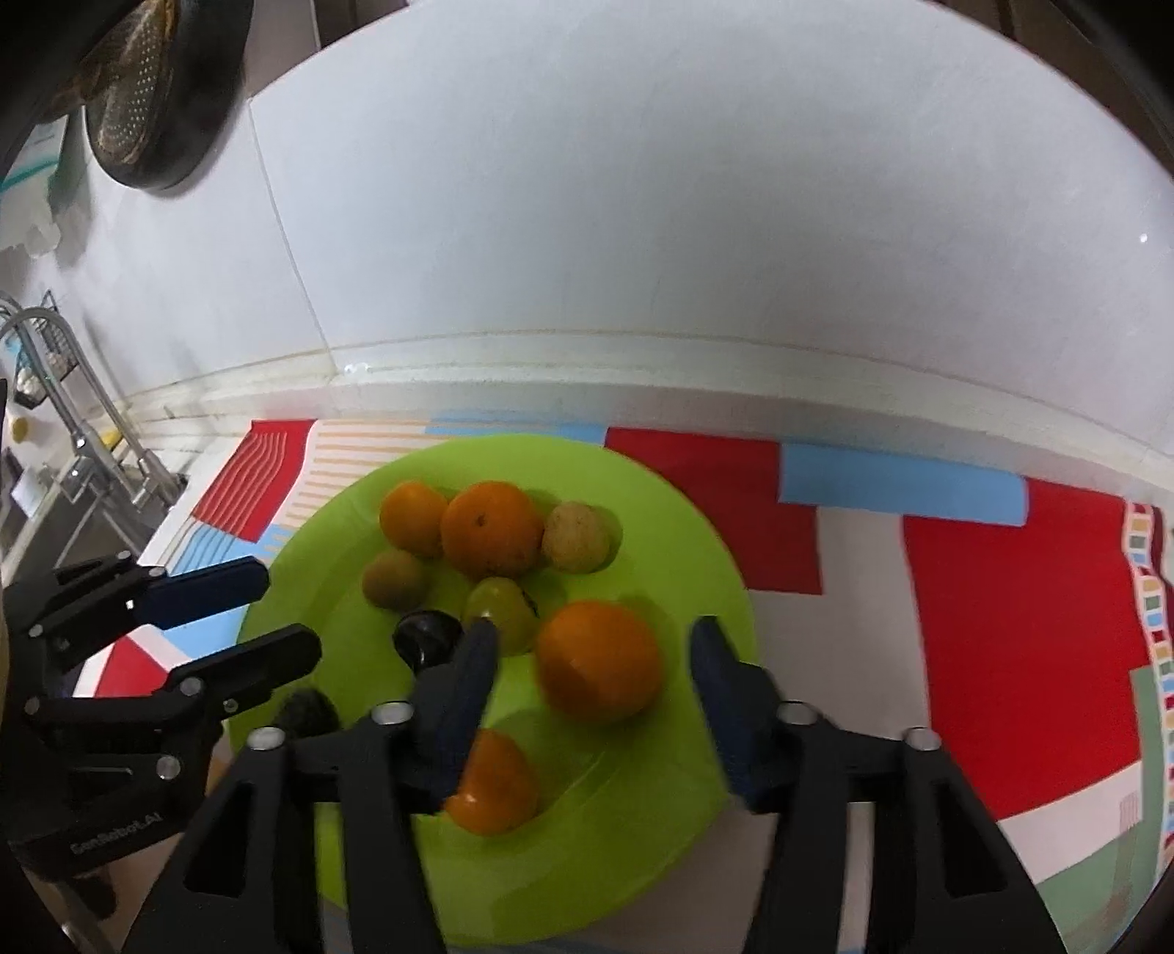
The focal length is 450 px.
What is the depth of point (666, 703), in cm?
13.6
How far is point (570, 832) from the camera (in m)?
0.111
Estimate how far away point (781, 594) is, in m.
0.172
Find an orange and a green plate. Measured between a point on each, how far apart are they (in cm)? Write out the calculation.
Orange: pixel (601, 667), depth ≈ 12.5 cm
Green plate: pixel (629, 793), depth ≈ 11.7 cm
Difference in the image plane ≈ 4.2 cm
Depth difference = 12.5 − 11.7 = 0.8 cm
Total distance = √(difference in the image plane² + depth difference²) = √(4.2² + 0.8²) = 4.3 cm
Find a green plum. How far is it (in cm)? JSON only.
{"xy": [499, 601], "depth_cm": 14.9}
